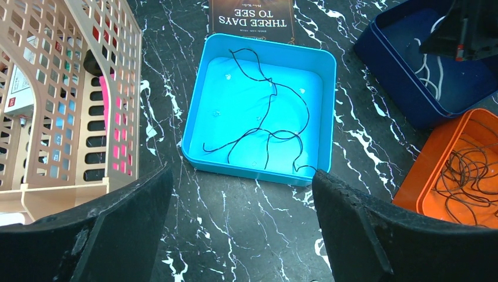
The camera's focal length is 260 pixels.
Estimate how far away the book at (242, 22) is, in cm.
43.0
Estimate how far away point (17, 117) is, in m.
0.35
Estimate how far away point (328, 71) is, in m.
0.37
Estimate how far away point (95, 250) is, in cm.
7.3
